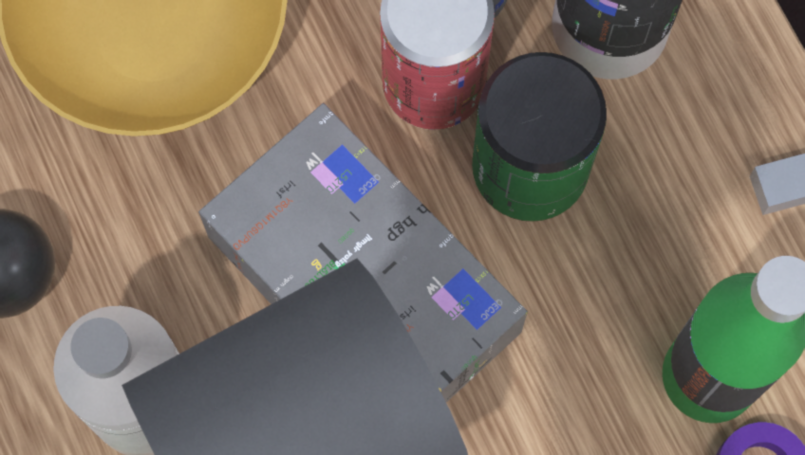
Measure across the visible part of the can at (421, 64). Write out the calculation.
True size ≈ 6.4 cm
Endpoints: (382, 64), (487, 64)
Apparent size = 487 - 382 = 105 px
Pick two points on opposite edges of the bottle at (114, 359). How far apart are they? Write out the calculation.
True size ≈ 7.4 cm
Endpoints: (97, 434), (127, 307)
Apparent size = sqrt((127 - 97)^2 + (434 - 307)^2) = 130 px
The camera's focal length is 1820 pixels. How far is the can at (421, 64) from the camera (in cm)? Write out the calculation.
Distance = focal length * true size / apparent size = 1820 * 6.4 / 105 = 110.9 cm
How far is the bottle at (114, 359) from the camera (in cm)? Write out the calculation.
Distance = focal length * true size / apparent size = 1820 * 7.4 / 130 = 103.6 cm
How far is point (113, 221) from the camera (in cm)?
114.2
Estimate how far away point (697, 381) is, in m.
1.030
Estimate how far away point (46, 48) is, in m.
1.152
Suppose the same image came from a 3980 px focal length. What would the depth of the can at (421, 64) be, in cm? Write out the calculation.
Distance = focal length * true size / apparent size = 3980 * 6.4 / 105 = 242.6 cm
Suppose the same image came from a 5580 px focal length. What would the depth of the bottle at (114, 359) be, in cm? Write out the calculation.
Distance = focal length * true size / apparent size = 5580 * 7.4 / 130 = 317.6 cm
